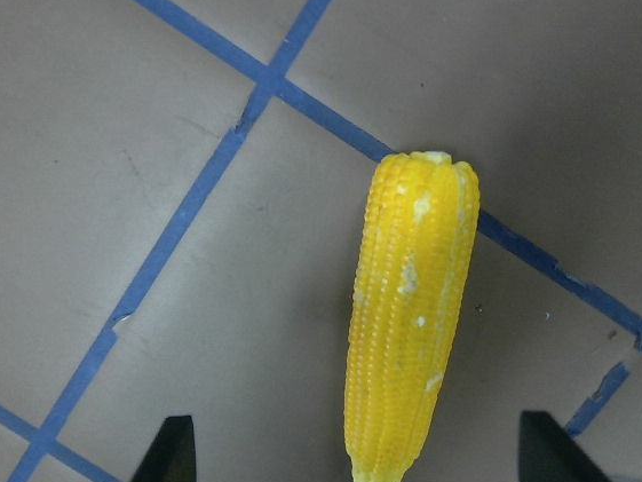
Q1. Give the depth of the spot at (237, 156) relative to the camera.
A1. About 10.7in.

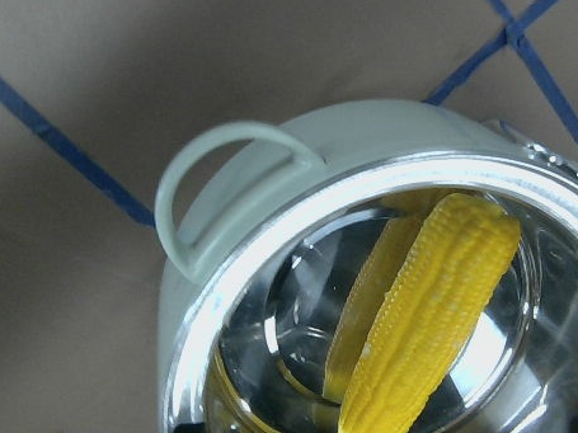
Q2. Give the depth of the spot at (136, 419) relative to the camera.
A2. About 15.6in.

